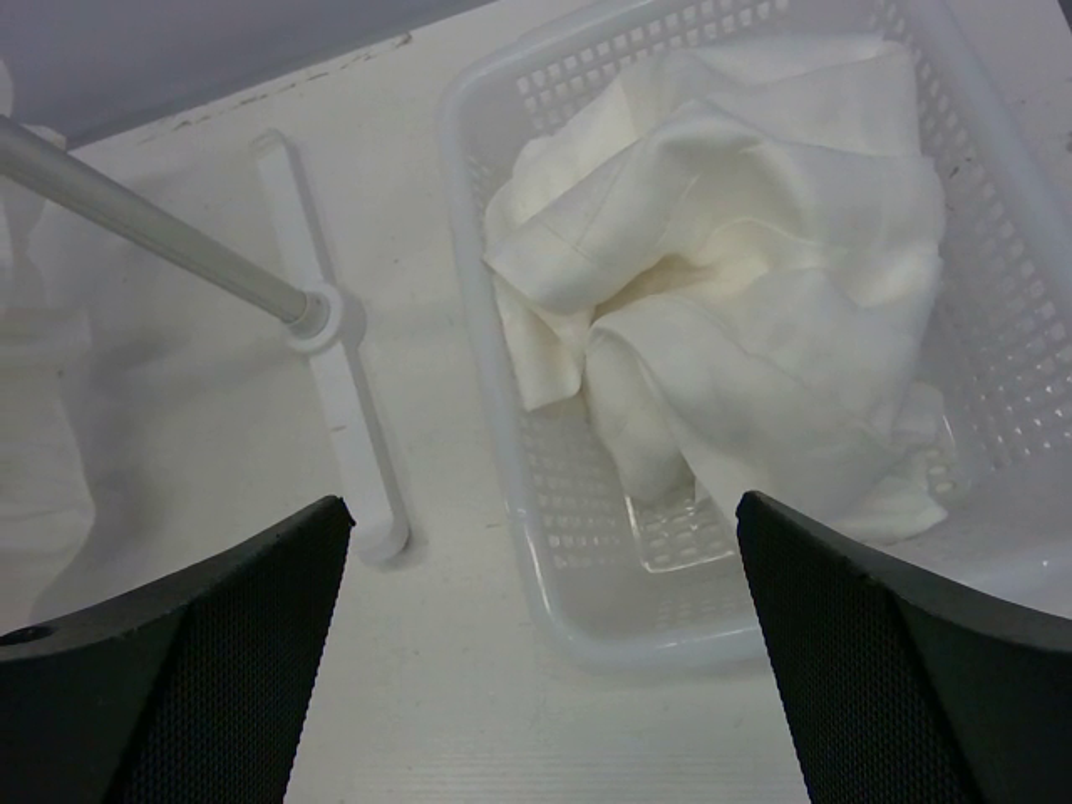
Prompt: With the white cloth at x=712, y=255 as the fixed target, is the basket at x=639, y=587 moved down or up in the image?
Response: up

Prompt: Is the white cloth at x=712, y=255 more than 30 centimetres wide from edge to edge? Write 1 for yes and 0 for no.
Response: 0

